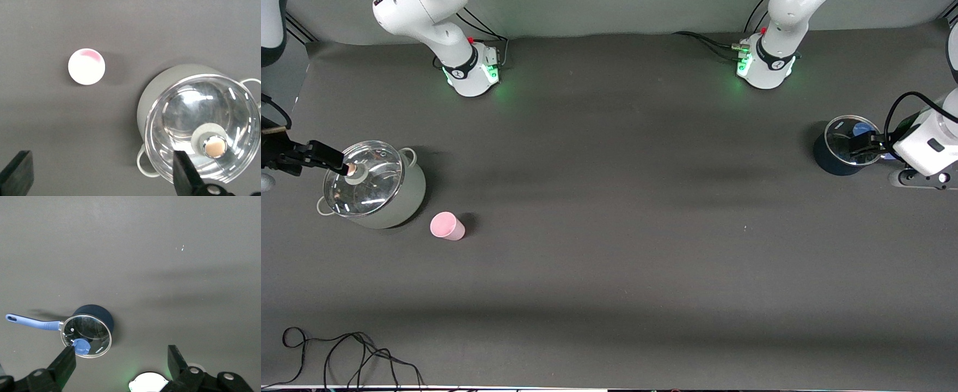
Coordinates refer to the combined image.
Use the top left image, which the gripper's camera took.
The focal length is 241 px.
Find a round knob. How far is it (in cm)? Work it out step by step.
Location: (215, 145)
Edge pixels: (206, 153), (224, 141)
Size in the image = sqrt((224 - 206)^2 + (153 - 141)^2) = 22 px
Actual size: about 3.9 cm
Depth = focal length * actual size / size in the image = 241 * 3.9 / 22 = 42.7 cm
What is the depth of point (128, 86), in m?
0.600
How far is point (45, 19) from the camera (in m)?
0.566
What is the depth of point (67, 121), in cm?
61.3
